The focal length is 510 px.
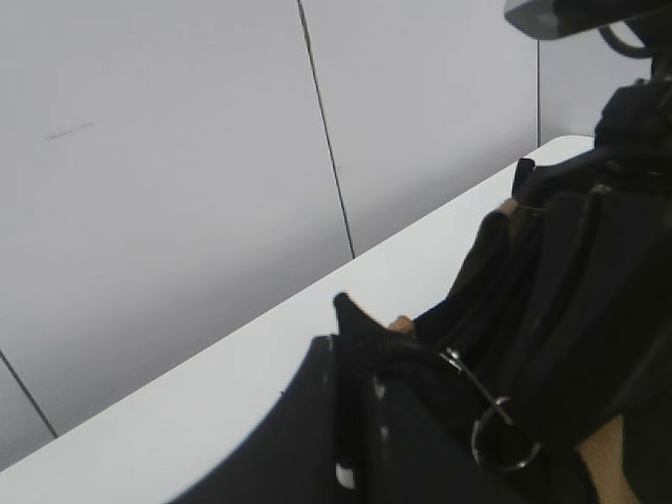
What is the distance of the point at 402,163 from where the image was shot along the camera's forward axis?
2.516 ft

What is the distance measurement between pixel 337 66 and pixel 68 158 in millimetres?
332

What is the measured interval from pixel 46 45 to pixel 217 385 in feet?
1.159

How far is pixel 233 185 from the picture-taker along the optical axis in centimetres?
62.6

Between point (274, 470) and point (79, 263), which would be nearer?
point (274, 470)

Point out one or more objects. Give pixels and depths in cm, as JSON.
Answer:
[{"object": "grey panelled wall", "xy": [209, 158], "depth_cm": 60.0}]

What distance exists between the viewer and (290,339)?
1.700 feet

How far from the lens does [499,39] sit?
0.795 meters

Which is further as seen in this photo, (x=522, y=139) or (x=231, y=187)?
(x=522, y=139)

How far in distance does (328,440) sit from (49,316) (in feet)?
1.826

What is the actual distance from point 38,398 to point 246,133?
14.49 inches

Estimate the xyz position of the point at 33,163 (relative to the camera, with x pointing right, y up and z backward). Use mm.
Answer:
(-295, 72, -502)

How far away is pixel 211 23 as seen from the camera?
22.00 inches

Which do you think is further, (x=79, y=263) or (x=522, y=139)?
(x=522, y=139)

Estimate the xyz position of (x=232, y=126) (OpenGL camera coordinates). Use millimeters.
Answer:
(-125, 130, -604)

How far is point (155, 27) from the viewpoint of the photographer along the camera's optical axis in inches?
20.84

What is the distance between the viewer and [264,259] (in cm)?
68.0

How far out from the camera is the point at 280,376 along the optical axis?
1.563 feet
